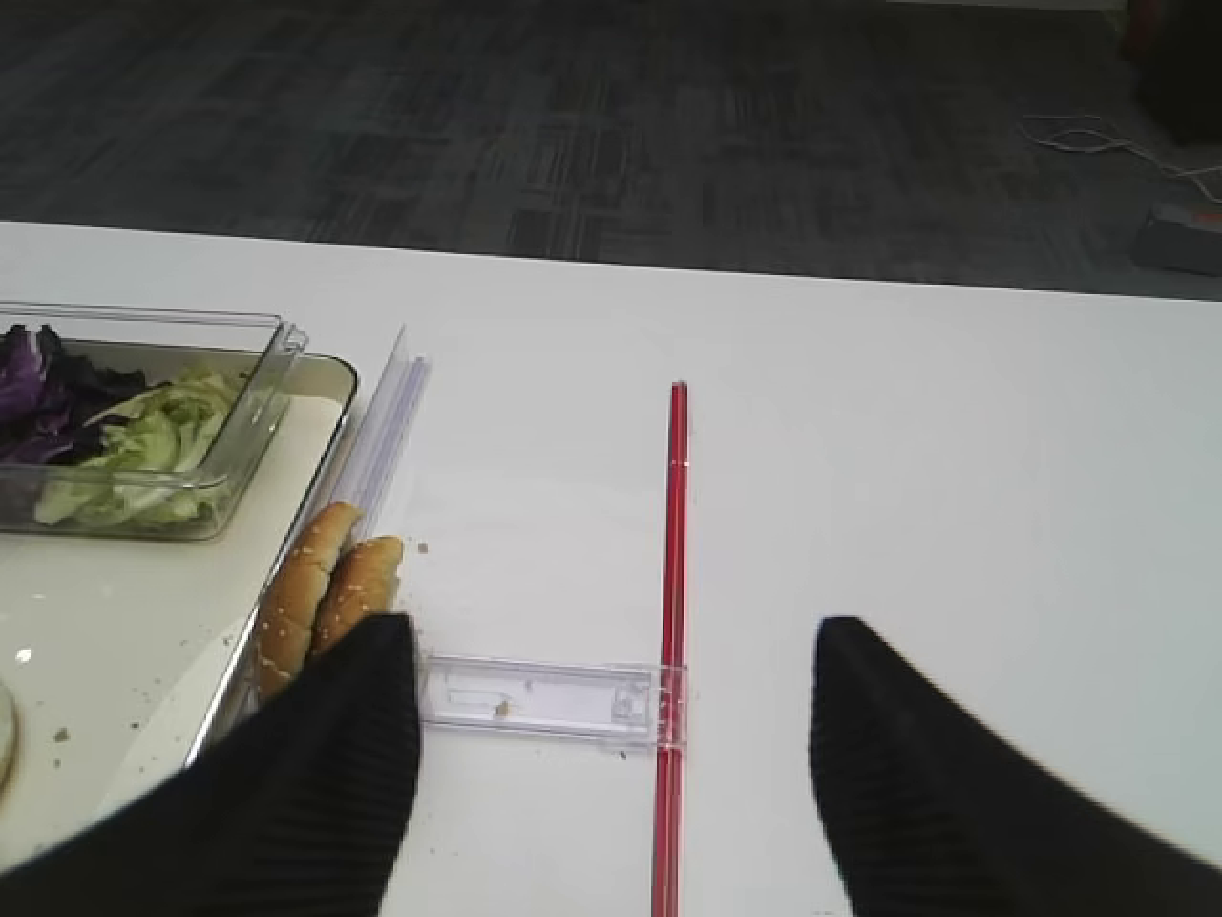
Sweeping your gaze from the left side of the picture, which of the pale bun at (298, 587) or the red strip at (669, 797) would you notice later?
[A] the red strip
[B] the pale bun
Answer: [A] the red strip
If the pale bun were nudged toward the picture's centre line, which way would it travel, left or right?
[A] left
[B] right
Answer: [B] right
